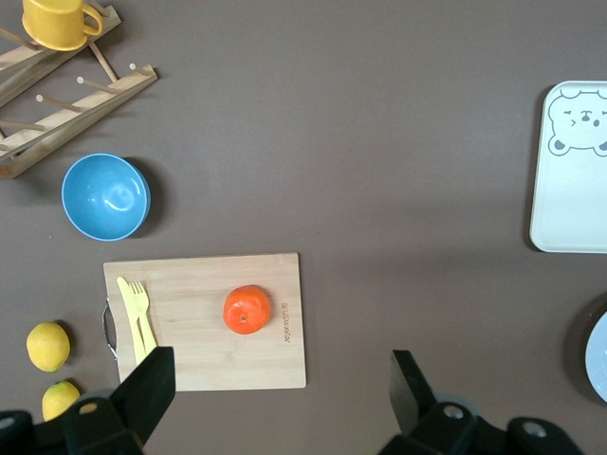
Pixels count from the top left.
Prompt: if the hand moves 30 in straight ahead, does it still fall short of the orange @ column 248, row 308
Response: no

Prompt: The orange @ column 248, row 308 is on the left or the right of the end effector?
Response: Left.

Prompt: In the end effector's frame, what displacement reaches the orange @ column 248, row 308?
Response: 3.1 in to the left; 3.5 in down; 15.3 in forward.

